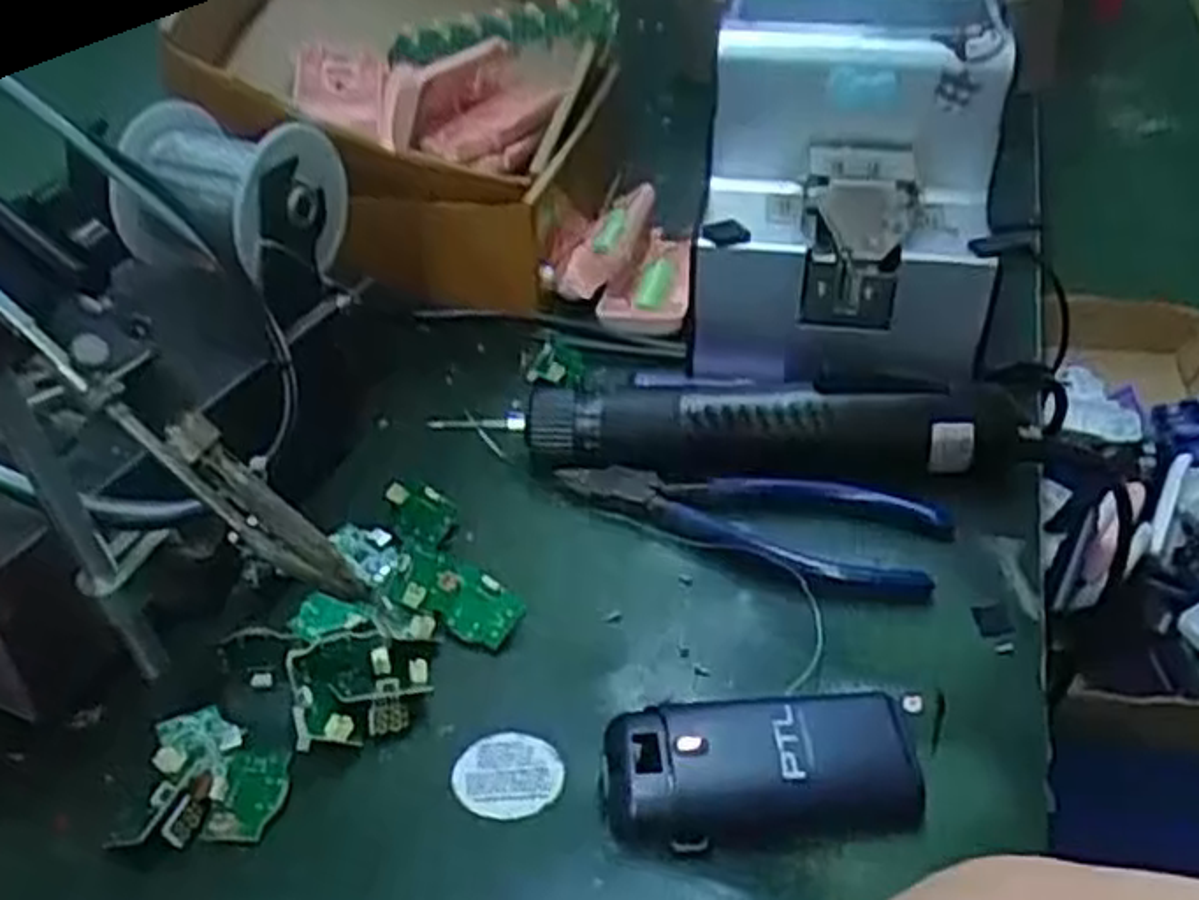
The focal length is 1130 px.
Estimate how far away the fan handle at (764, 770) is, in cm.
34.5
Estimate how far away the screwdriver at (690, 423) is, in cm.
46.5
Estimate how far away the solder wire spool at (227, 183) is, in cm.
43.2
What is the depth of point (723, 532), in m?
0.436
